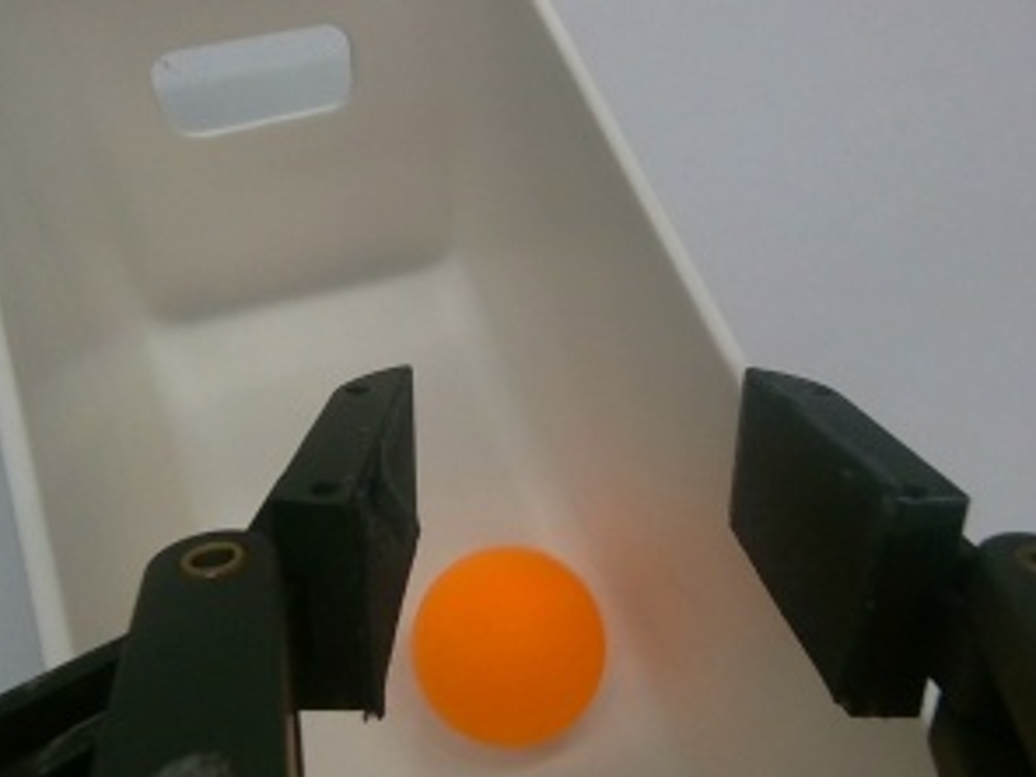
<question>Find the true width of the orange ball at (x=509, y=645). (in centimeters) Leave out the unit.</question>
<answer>4.3</answer>
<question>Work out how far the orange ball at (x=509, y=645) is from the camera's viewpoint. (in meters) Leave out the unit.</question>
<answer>0.172</answer>
